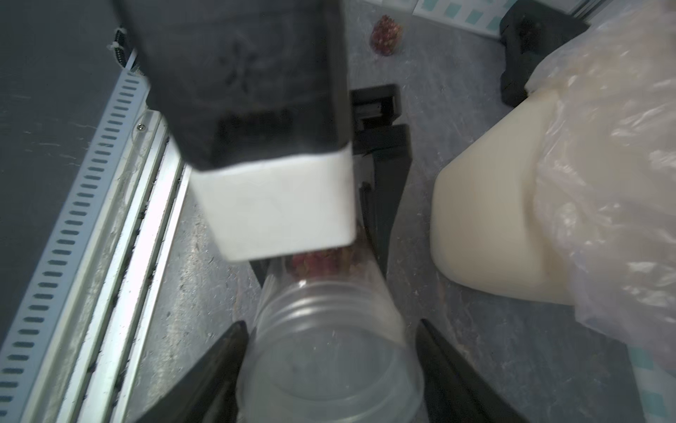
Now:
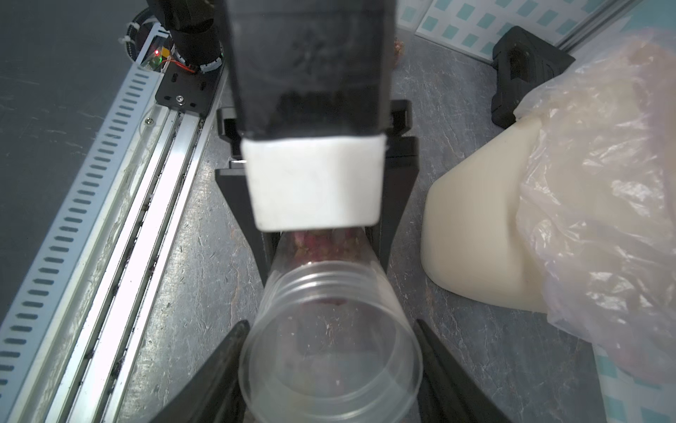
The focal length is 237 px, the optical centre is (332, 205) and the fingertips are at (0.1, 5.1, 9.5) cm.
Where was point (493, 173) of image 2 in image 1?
[506, 155]
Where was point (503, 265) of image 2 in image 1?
[521, 256]
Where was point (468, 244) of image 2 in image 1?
[481, 235]
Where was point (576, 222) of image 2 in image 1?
[606, 204]
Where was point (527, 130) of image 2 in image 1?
[542, 104]
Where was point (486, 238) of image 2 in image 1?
[500, 227]
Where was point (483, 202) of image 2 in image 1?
[496, 188]
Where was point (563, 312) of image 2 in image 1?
[594, 309]
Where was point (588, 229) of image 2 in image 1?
[622, 211]
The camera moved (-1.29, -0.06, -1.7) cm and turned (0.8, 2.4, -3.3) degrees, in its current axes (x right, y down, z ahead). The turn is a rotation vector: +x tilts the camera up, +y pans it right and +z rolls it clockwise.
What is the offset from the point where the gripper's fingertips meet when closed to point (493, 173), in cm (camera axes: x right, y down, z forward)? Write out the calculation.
Match in image 1: (506, 155)
Lens distortion: small
Corrected for the turn = (506, 155) rotated by (-0.8, -2.4, 3.3) degrees = (493, 169)
Disparity in y = 169 - 173 = -4 px, too small to triangulate
Estimated depth: about 26.4 cm
Right of the camera: about 18.0 cm
Down from the camera: about -3.2 cm
Offset = (right, down, depth) - fingertips = (18.0, -3.2, 26.4) - (0.1, 5.1, 9.5) = (17.9, -8.3, 16.9) cm
Would closing now pinch that exact spot? no
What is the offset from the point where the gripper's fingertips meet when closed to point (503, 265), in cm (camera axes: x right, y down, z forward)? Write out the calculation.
Match in image 1: (521, 256)
Lens distortion: small
Corrected for the turn = (521, 256) rotated by (-0.8, -2.4, 3.3) degrees = (503, 268)
Disparity in y = 268 - 265 = 3 px, too small to triangulate
Estimated depth: about 23.4 cm
Right of the camera: about 16.9 cm
Down from the camera: about 5.6 cm
Offset = (right, down, depth) - fingertips = (16.9, 5.6, 23.4) - (0.1, 5.1, 9.5) = (16.8, 0.5, 13.9) cm
Would closing now pinch that exact spot? no
